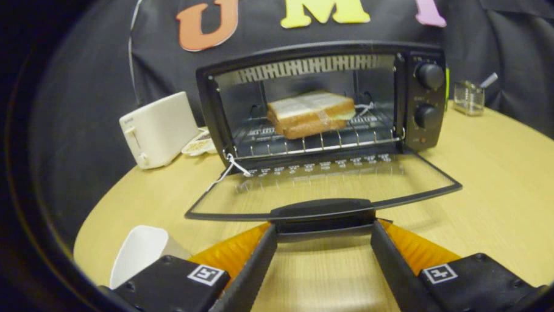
How far is point (199, 129) from where the picture was taken, in inches? Leave out the unit.
=> 25.0
How far from point (384, 31) is point (359, 171), in inches? Leave out the unit.
=> 26.3
What depth does the camera see point (359, 171) at, in inches? Leave out the unit.
=> 10.1
Which one is more in the foreground, point (402, 168) or point (384, 31)?
=> point (402, 168)
Out of point (266, 297) and point (325, 48), which one is the farther away?
=> point (325, 48)
